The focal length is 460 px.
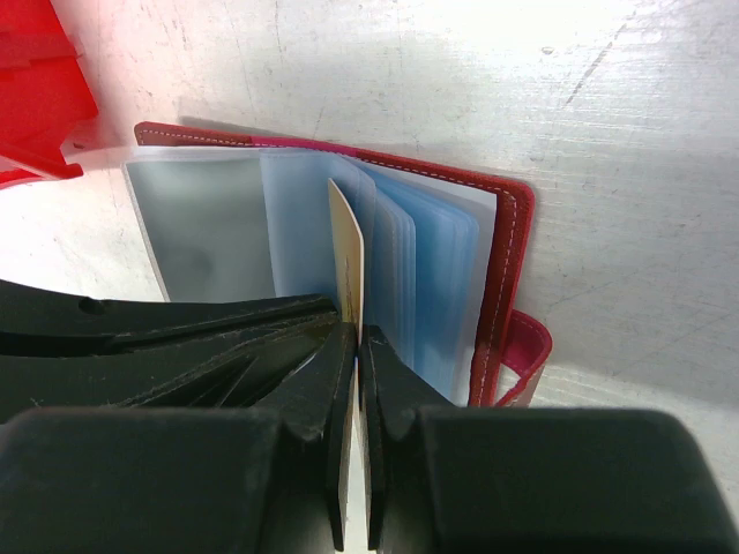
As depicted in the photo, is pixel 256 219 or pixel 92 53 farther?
pixel 92 53

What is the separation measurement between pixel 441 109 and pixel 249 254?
0.102m

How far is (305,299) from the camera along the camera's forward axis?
16.9 cm

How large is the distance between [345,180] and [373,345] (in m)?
0.061

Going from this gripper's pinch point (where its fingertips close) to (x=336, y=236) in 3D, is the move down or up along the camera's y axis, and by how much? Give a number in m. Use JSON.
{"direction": "up", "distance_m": 0.033}

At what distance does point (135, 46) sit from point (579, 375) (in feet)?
0.697

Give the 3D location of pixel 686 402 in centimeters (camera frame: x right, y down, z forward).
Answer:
(8.8, 3.5, 12.3)

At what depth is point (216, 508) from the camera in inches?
1.16

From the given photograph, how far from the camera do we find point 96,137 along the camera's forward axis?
240 millimetres

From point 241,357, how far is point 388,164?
77mm

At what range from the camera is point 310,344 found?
6.73 inches

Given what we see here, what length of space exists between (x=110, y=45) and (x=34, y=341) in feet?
0.484

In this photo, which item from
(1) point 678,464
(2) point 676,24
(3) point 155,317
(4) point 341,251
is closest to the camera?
(1) point 678,464

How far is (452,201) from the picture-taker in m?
0.137

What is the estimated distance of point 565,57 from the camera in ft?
0.341

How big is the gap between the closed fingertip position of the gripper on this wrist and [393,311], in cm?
2.2

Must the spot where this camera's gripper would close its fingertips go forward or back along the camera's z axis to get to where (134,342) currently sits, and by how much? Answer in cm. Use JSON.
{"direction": "back", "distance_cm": 1.9}

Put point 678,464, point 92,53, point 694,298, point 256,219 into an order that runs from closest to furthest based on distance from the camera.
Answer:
1. point 678,464
2. point 694,298
3. point 256,219
4. point 92,53

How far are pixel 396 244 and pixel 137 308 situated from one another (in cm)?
8.4

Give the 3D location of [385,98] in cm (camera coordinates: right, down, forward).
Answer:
(0.5, -5.3, 13.5)

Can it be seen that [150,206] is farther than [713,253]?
Yes

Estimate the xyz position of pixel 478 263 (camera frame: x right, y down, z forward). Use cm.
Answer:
(3.4, -0.4, 14.0)

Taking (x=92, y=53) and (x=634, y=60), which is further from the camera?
(x=92, y=53)

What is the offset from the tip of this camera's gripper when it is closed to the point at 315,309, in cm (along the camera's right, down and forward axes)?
(-1.6, -0.6, 1.9)

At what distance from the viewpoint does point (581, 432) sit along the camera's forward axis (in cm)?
3.3

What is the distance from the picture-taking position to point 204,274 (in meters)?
0.190

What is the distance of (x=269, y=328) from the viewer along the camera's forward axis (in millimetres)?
154
